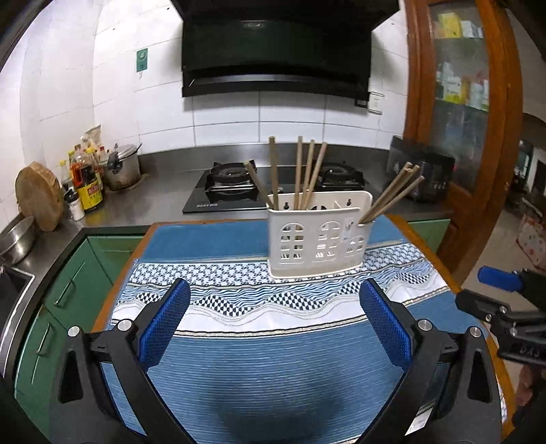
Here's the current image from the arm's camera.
The distance from the camera to the blue patterned tablecloth near (273, 358) comes out to 25 cm.
Seen from the camera, of the black appliance near (425, 172) and the white plastic utensil holder near (315, 235) the further one is the black appliance.
The range from the camera to the pot near (122, 167) is 77 cm.
